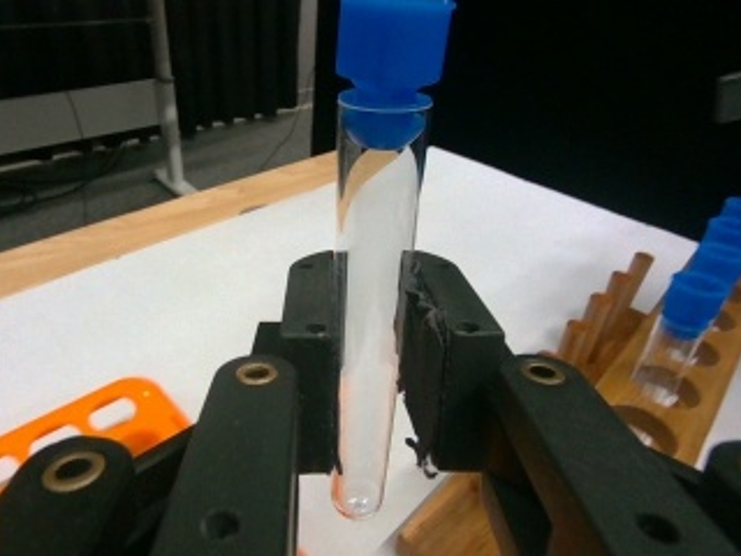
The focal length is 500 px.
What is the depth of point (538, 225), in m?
0.46
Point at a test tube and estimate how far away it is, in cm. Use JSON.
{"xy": [380, 133], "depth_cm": 6.3}
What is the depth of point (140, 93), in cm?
166.0
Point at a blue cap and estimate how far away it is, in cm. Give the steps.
Location: (695, 295)
Endpoints: (676, 334), (705, 276)
Span in the image = sqrt((705 - 676)**2 + (334 - 276)**2) = 65 px
True span ~ 2.2 cm
Distance = focal length * true span / span in the image = 500 * 2.2 / 65 = 16.9 cm
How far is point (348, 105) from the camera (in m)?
0.06
